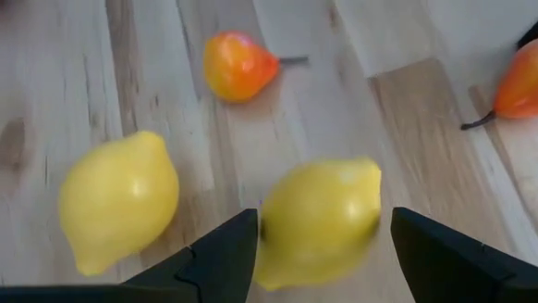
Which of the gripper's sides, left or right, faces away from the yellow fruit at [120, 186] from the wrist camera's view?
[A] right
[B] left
A
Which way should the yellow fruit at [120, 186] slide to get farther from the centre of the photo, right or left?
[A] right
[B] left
B
